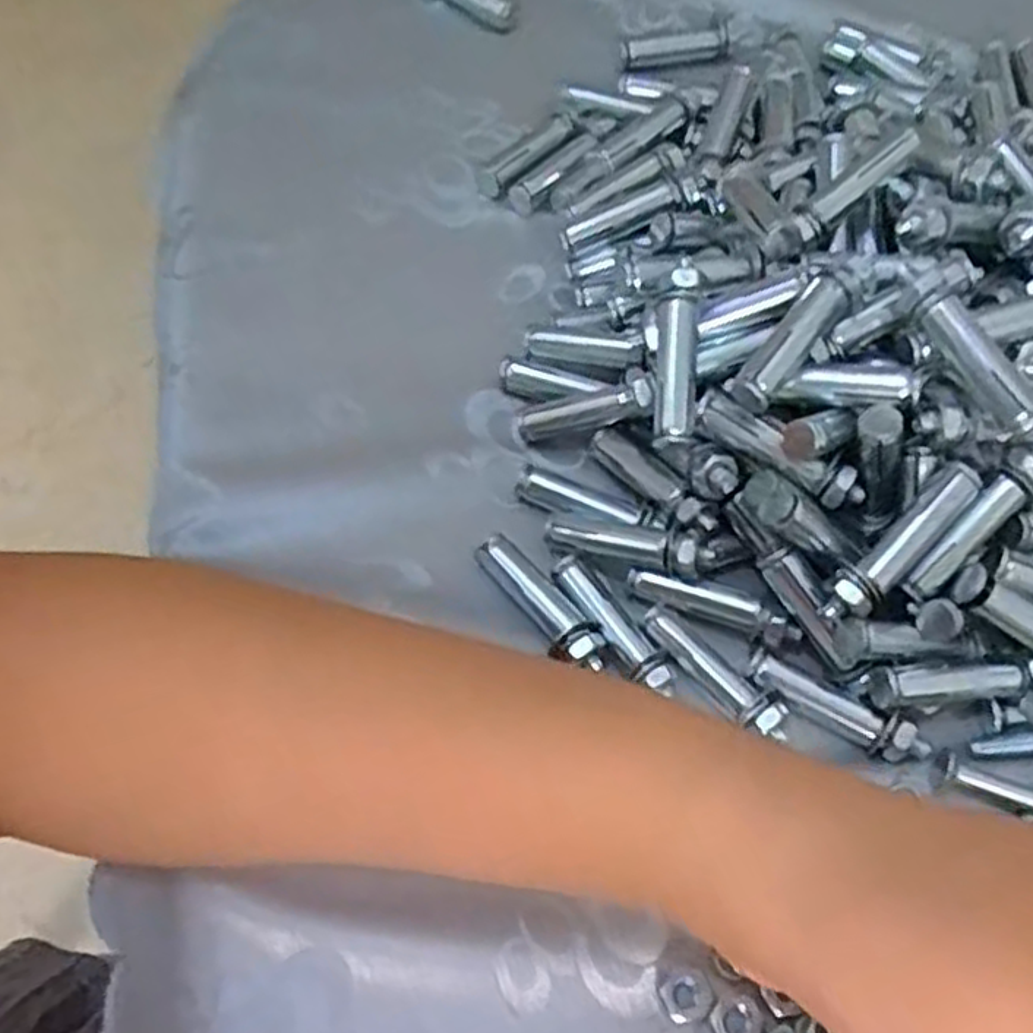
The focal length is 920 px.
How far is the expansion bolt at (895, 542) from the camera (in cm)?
25.9
